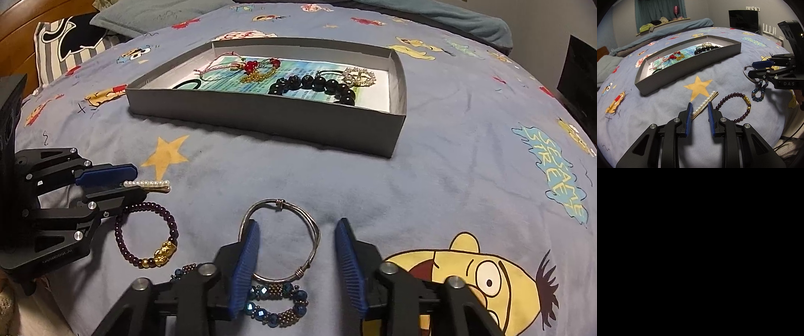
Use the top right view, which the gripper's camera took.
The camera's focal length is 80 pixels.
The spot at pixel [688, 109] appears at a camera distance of 10 cm.
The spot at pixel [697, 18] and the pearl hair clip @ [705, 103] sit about 273 cm from each other.
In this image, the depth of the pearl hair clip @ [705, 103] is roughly 12 cm.
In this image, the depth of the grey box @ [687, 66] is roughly 15 cm.
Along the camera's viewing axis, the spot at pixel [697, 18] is 184 cm out.
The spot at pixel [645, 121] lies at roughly 10 cm from the camera.
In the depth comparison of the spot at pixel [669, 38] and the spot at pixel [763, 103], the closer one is the spot at pixel [763, 103].
